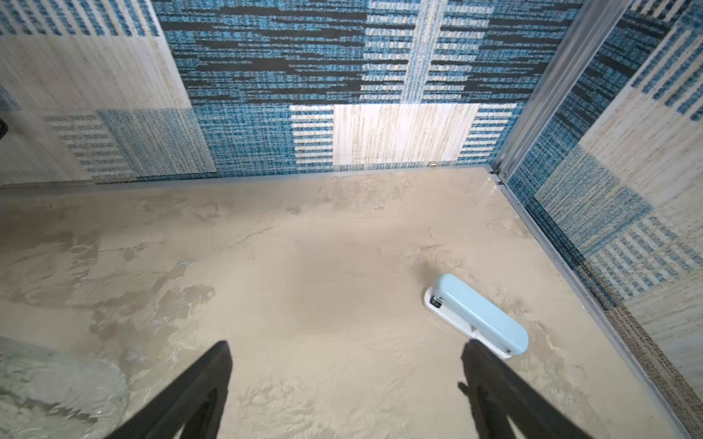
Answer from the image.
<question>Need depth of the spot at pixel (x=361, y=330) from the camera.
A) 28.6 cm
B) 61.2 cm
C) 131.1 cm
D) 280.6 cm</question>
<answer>A</answer>
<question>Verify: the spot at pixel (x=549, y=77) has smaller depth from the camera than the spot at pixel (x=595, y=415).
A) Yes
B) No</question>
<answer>B</answer>
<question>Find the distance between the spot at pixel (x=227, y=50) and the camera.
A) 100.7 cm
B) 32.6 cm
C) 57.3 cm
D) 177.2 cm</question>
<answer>B</answer>
